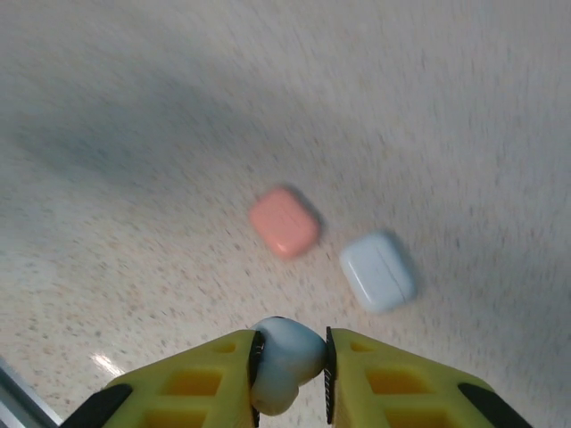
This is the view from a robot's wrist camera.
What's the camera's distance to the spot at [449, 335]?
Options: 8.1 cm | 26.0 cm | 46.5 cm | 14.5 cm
26.0 cm
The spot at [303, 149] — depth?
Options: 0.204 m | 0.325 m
0.325 m
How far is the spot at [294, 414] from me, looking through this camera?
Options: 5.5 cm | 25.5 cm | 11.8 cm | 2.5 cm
25.5 cm
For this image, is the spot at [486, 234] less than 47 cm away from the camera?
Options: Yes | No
Yes
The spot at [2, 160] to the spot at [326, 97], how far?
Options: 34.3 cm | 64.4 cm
34.3 cm
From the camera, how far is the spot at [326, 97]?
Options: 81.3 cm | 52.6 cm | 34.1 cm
34.1 cm
